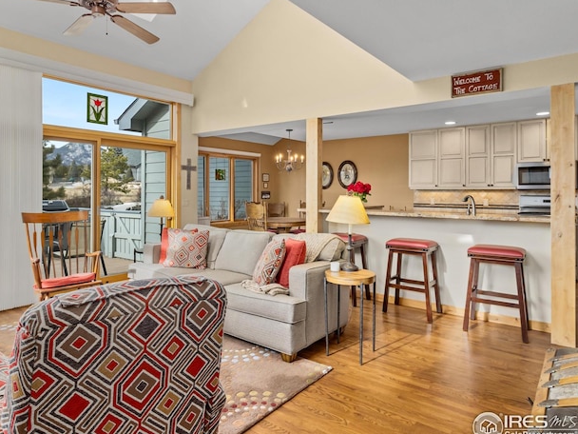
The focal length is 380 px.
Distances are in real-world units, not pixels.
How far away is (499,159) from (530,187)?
66 centimetres

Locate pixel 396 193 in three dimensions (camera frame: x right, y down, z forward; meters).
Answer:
(2.19, -0.47, 7.80)

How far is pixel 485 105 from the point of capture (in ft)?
16.6

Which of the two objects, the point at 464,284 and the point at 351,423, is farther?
the point at 464,284

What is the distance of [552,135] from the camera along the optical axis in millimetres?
3333

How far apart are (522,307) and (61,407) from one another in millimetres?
3660

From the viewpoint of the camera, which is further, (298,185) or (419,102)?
(298,185)

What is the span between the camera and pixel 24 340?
0.79 metres

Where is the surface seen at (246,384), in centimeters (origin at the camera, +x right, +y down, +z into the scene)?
(-28, 111, 254)

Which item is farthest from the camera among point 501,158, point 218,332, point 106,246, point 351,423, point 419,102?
point 501,158

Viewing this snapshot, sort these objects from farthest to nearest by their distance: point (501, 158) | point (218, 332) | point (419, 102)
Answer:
point (501, 158)
point (419, 102)
point (218, 332)

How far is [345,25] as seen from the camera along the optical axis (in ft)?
9.18

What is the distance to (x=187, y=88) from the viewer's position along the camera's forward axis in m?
6.13

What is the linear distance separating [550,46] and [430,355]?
8.77ft

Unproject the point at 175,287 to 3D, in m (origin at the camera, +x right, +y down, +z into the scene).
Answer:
(-0.31, 0.19, 1.04)

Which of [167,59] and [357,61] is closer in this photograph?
[357,61]

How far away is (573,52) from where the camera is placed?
3269 millimetres

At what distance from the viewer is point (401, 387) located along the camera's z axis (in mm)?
2534

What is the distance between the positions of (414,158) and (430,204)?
0.92 metres

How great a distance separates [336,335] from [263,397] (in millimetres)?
1233

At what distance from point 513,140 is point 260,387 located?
5750 mm

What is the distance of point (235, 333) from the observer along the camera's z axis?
322 cm

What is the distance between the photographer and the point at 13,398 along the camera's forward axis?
0.80 m
